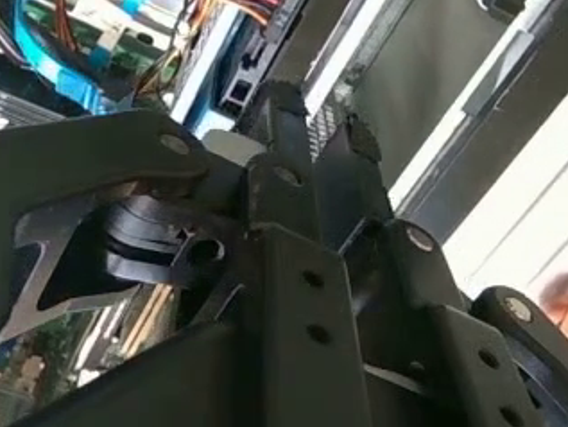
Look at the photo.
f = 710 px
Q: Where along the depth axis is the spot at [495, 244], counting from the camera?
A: ~48.6 cm
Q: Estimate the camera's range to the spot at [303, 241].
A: ~10.0 cm
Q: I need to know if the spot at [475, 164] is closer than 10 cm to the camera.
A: nope
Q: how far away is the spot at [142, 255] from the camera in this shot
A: ~10.8 cm
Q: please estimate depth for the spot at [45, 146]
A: ~9.4 cm
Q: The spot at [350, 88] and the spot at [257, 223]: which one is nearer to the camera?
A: the spot at [257, 223]
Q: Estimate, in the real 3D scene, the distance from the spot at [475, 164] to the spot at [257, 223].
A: ~14.6 cm
